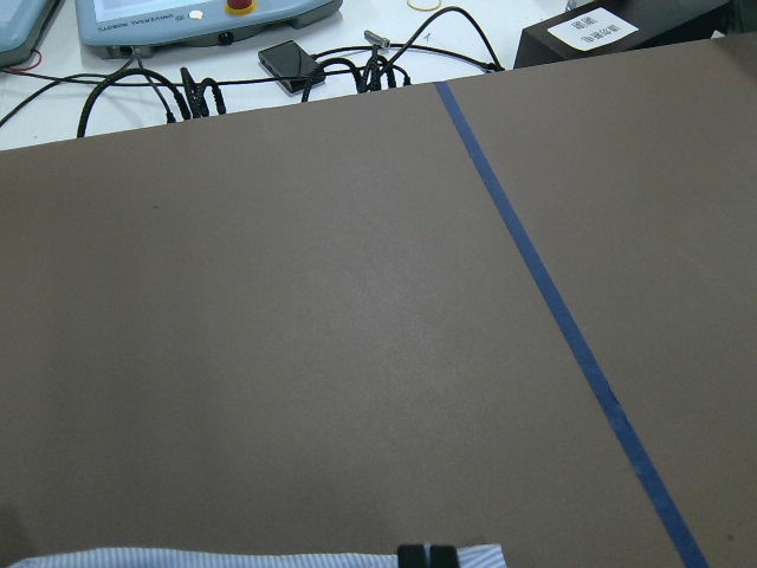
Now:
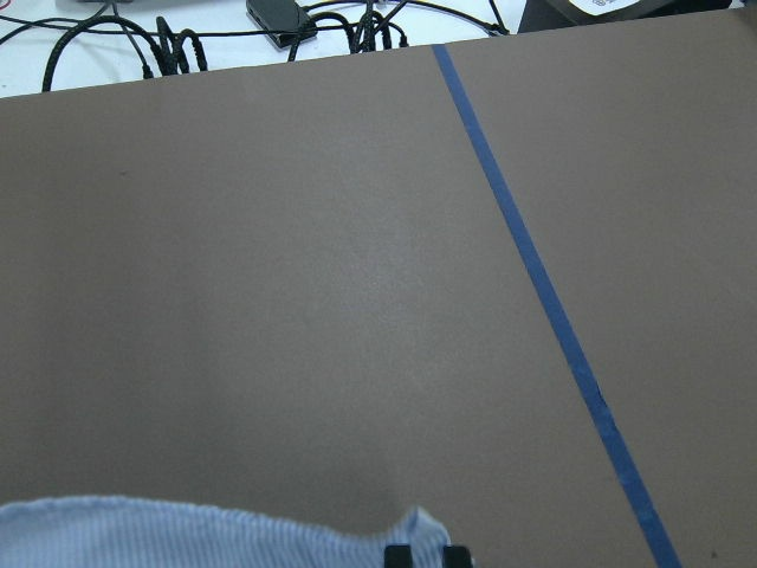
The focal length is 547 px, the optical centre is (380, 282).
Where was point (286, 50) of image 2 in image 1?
[298, 94]
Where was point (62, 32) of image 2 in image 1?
[91, 86]
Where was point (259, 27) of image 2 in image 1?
[271, 75]
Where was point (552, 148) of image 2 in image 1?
[552, 169]
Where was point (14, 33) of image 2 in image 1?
[44, 89]
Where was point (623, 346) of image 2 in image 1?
[630, 346]
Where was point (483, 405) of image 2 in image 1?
[500, 405]
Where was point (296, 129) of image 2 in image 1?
[313, 162]
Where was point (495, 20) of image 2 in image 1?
[491, 60]
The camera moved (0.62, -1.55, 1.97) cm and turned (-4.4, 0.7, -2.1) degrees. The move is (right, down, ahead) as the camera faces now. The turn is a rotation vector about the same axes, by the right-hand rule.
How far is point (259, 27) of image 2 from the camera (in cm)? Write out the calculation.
Same point in image 1: (271, 75)
Lens distortion: small
Corrected for the turn = (271, 75) rotated by (4.4, -0.7, 2.1) degrees = (269, 21)
Shift in x = 269 − 259 = 10 px
Pixels from centre = 269 − 380 = -111 px
Depth = (focal length × move right − pixels from centre × move ahead) / shift = (547 × 0.62 − (-111) × 1.97) / 10 = (339.14 − (-218.67)) / 10 = 557.81 / 10 = 55.8 cm
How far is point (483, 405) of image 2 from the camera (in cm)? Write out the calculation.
Same point in image 1: (500, 405)
Lens distortion: small
Corrected for the turn = (500, 405) rotated by (4.4, -0.7, 2.1) degrees = (488, 365)
Shift in y = 365 − 405 = -40 px
Pixels from centre = 365 − 282 = 83 px
Depth = (focal length × move down − pixels from centre × move ahead) / shift = (547 × (-1.55) − 83 × 1.97) / (-40) = (-847.85 − 163.51) / (-40) = -1011.36 / (-40) = 25.3 cm
